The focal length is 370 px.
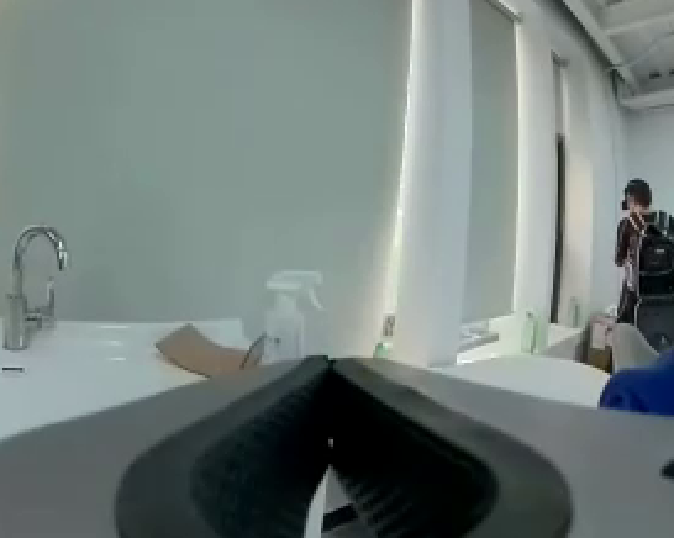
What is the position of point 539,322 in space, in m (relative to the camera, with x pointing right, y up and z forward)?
(1.218, -0.360, 2.147)

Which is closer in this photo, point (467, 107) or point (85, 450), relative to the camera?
point (85, 450)

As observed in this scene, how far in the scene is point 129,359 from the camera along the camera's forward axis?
73.1 cm

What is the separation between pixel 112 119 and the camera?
832mm

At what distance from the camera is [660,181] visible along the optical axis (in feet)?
9.402

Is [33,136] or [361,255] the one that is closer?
[33,136]

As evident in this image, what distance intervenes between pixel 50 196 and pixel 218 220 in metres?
0.463

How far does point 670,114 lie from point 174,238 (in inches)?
170.24

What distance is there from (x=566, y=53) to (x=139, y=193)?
3.141 metres

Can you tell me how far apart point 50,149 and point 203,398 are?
1.002m

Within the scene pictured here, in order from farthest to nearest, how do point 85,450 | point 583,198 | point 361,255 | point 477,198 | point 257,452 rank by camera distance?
point 583,198 > point 477,198 > point 361,255 > point 257,452 > point 85,450

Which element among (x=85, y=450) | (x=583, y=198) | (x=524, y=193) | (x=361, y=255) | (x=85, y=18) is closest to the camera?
(x=85, y=450)

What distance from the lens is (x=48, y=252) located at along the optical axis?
0.794 metres

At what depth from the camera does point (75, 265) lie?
0.851 metres

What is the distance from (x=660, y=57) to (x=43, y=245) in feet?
14.946

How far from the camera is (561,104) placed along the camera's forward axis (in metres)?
2.537

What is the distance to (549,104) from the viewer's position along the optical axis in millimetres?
1981

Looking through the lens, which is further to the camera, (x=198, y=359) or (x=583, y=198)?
(x=583, y=198)

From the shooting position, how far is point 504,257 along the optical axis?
209.4 cm

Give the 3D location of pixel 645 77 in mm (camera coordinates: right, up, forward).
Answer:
(3206, 1783, 2813)

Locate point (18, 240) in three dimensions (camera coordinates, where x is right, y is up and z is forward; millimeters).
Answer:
(-595, 24, 578)

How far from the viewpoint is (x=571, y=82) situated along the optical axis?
2462mm

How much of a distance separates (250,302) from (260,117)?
59.0cm
